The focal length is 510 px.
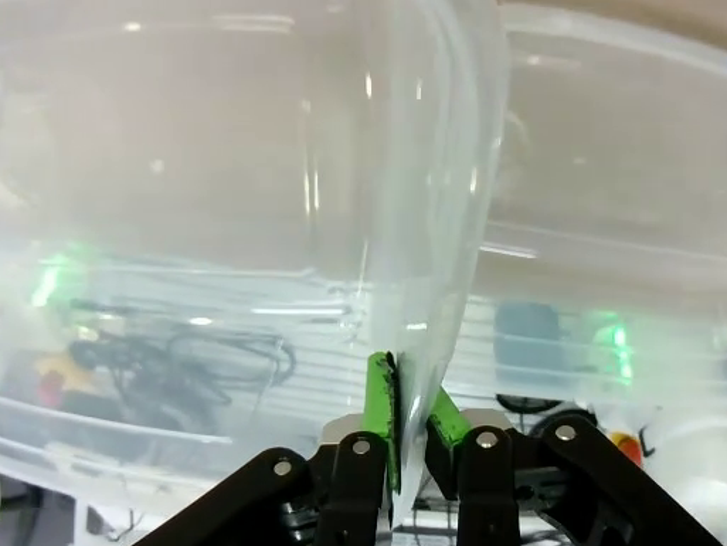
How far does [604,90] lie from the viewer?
0.850 ft

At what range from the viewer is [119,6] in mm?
204

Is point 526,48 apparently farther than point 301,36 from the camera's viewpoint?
Yes

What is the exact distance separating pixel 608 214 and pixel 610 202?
1.1cm

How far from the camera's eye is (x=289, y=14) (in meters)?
0.206

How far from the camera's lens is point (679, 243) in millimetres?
319

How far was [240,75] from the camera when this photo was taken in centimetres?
22.1

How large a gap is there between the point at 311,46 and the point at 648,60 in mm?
186

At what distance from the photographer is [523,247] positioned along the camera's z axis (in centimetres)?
34.0

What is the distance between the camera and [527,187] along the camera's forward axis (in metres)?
0.310

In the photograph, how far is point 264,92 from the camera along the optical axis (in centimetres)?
22.4

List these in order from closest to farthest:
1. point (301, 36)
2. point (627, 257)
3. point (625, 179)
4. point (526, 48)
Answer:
point (301, 36)
point (526, 48)
point (625, 179)
point (627, 257)

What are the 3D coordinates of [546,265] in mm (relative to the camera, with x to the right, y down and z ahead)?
(128, -5, 347)

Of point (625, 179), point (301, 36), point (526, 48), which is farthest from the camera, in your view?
point (625, 179)

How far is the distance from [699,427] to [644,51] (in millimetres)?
359

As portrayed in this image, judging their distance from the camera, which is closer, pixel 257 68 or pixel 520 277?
pixel 257 68

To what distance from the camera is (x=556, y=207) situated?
316 millimetres

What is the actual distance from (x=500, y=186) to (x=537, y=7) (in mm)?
114

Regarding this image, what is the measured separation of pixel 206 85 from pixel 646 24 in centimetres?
23.3

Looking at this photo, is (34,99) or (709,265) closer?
(34,99)

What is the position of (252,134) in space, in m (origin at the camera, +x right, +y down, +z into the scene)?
(-0.052, -0.065, 0.233)

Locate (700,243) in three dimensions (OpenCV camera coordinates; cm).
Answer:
(24.2, -2.1, 31.5)

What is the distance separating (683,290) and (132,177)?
0.386 metres
